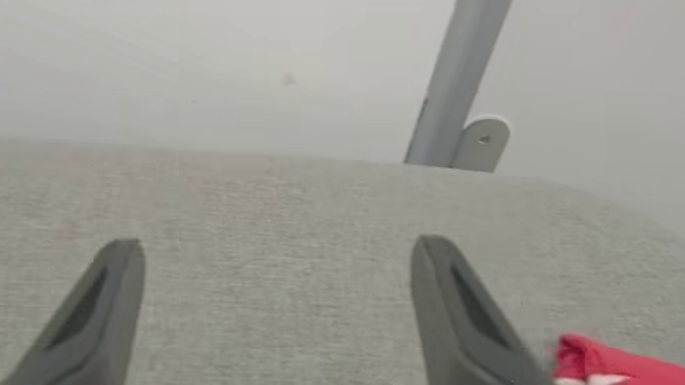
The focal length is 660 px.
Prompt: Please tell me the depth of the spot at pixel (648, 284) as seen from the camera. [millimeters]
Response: 367 mm.

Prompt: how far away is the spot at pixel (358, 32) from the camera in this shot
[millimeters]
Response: 503 mm.

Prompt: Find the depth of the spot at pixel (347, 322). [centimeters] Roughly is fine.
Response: 29 cm.

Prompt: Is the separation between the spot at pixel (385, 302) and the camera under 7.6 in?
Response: No.

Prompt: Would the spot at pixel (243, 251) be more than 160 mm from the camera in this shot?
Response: Yes.

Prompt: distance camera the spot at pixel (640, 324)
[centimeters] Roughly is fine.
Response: 34 cm.

